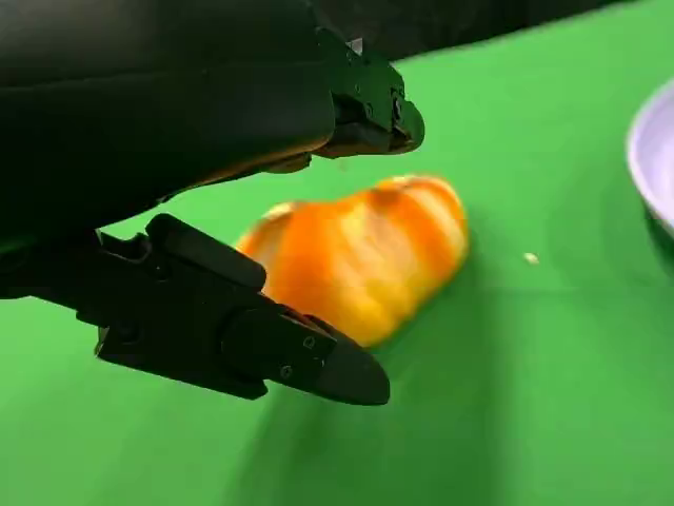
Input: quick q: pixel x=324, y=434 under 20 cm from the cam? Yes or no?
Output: yes
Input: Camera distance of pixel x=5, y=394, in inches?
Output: 10.0 in
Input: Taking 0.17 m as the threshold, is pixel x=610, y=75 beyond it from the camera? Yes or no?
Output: yes
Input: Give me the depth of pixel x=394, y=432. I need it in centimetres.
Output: 13.5 cm
